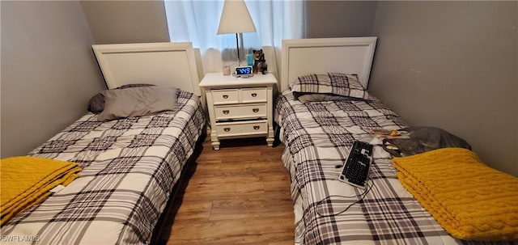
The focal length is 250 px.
Q: Depth estimate for the nightstand, please.
A: 225 centimetres
Q: Camera distance of the white headboard at pixel (149, 65)?
A: 233 centimetres
Q: I want to know how far the white nightstand drawer at pixel (240, 111) is from the camera.
A: 227 centimetres
Q: Need the closer of pixel (223, 60) and the gray pillow at pixel (137, 102) to the camera.
A: the gray pillow at pixel (137, 102)
Q: How far off is the gray pillow at pixel (137, 102) from the white nightstand drawer at pixel (240, 111)?
A: 86 centimetres
Q: Need to know if pixel (0, 62) is further from the camera than pixel (163, 78). Answer yes or no.
A: no
Q: How far does the camera sit from pixel (61, 60)?
A: 194 centimetres
